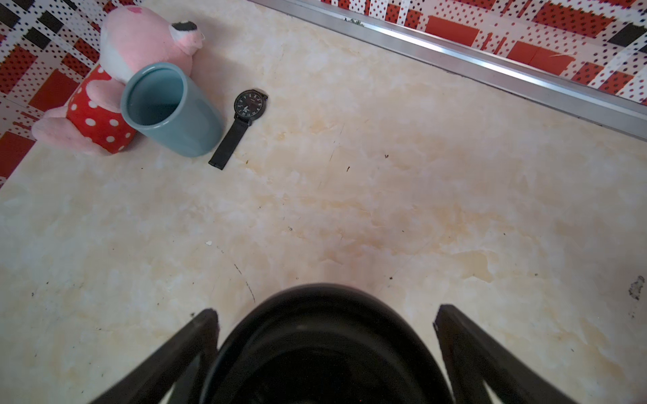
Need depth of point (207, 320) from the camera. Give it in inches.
3.3 in, roughly.
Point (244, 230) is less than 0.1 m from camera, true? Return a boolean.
false
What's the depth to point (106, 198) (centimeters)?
Point (106, 198) sits about 30.0 cm away.
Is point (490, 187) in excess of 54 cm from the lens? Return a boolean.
false
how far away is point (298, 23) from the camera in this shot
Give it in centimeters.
Maybe 33.4 cm.
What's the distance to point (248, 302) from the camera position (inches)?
Somewhere near 9.9 in.
